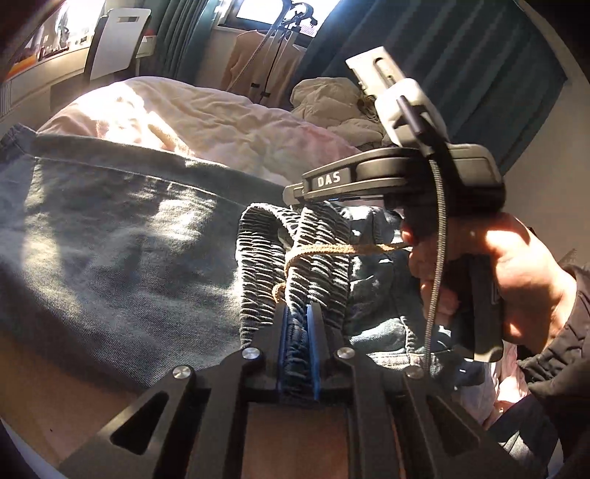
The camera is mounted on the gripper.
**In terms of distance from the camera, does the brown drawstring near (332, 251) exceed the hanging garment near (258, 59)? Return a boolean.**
false

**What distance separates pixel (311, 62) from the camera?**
I'd say 94.2 cm.

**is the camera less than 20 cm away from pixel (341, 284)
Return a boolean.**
true

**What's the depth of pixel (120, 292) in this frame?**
I'd estimate 11.6 cm.

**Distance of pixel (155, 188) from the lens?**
Pixel (155, 188) sits about 17.7 cm away.

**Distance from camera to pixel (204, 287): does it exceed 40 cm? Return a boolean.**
false

